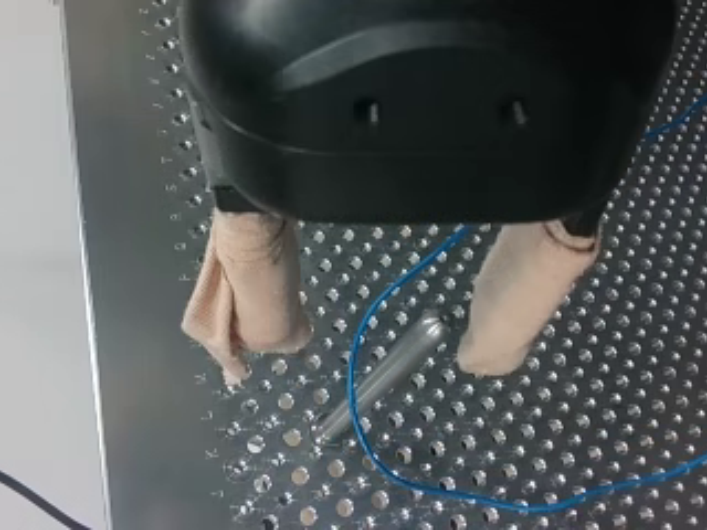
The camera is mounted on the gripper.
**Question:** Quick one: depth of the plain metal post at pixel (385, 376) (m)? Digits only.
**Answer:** 0.267

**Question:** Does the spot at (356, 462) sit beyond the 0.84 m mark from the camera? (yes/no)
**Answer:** No

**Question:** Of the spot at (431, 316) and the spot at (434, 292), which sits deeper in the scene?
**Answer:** spot at (434, 292)

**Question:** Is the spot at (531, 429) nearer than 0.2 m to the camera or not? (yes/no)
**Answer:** No

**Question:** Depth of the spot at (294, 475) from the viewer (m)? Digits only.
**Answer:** 0.346

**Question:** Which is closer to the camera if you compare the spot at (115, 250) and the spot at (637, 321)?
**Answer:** spot at (115, 250)

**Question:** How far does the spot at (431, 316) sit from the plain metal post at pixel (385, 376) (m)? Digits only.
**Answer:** 0.047

